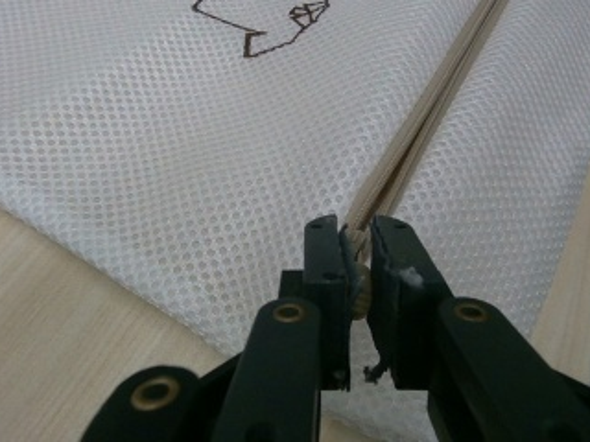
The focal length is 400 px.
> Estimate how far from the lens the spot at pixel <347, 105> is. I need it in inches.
Somewhere near 7.0 in.
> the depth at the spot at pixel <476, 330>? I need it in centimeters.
About 6.3 cm.
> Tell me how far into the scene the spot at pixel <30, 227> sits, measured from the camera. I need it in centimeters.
15.6 cm from the camera.
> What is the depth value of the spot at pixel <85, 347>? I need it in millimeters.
It's 138 mm away.
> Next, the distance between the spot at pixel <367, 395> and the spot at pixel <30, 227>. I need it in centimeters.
My estimate is 13.6 cm.
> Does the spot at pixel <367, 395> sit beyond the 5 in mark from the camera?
no
